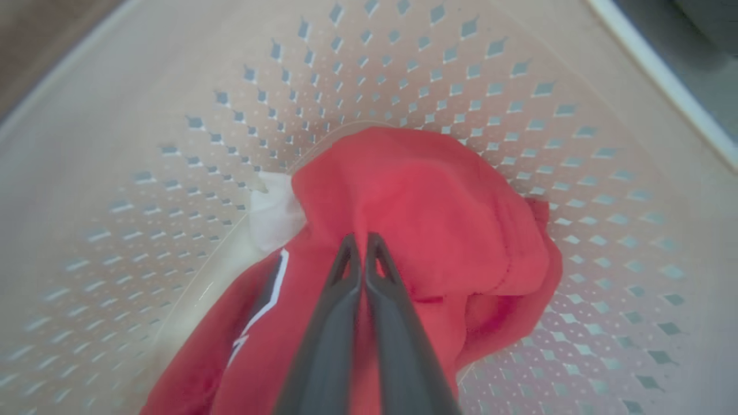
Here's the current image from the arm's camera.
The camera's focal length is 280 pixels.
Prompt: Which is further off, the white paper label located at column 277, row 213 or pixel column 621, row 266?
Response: The white paper label located at column 277, row 213 lies farther out.

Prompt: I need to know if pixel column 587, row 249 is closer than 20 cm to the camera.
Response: yes

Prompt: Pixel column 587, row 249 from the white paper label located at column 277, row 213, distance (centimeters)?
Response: I'd say 17.7 cm.

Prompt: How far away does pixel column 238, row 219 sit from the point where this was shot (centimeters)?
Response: 17.6 cm or so.

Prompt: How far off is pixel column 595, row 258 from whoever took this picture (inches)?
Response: 5.2 in.

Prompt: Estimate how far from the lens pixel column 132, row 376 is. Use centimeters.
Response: 16.3 cm or so.

